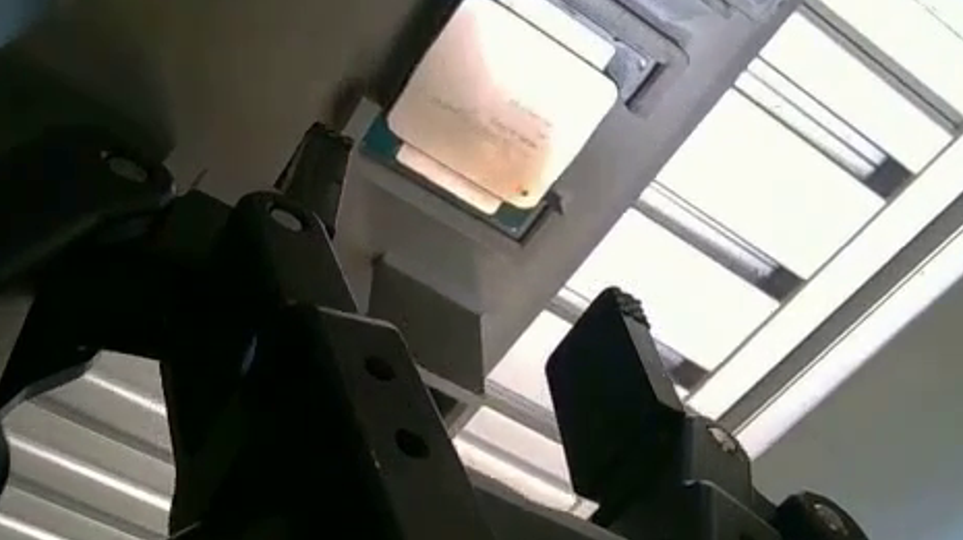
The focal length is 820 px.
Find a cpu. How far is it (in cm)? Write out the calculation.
Position in the image: (502, 98)
Endpoints: (415, 64), (569, 166)
Size in pixels = √((569 − 415)² + (166 − 64)²) = 185 px
Physical size ≈ 4.3 cm
Distance = focal length × physical size / size in pixels = 820 × 4.3 / 185 = 19.1 cm
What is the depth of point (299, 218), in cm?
11.4
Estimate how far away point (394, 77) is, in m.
0.196
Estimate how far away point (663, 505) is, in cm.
10.2
